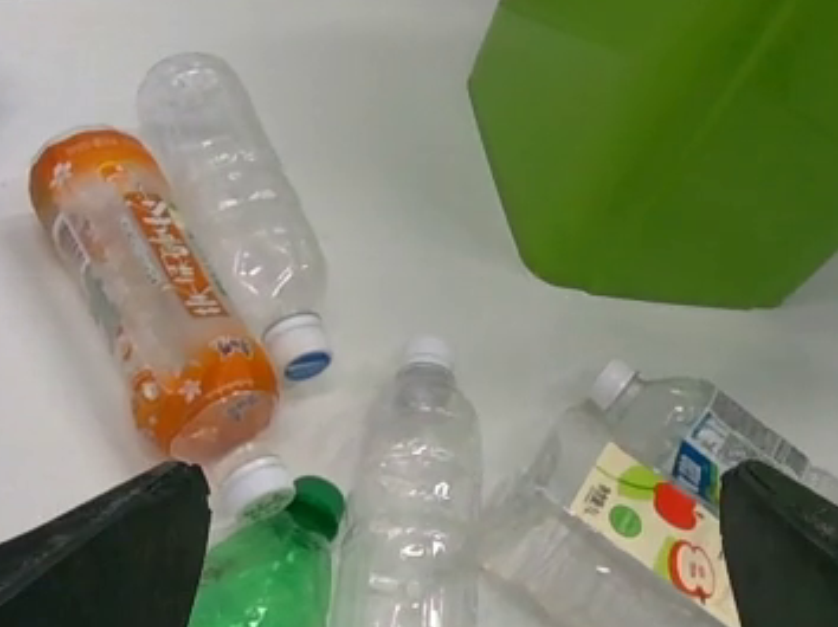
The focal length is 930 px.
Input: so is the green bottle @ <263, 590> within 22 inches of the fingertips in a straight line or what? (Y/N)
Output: Y.
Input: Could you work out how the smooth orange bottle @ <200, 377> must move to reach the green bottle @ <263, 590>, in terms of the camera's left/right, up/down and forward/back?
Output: Right by 1.5 inches, then down by 3.4 inches, then back by 1.7 inches.
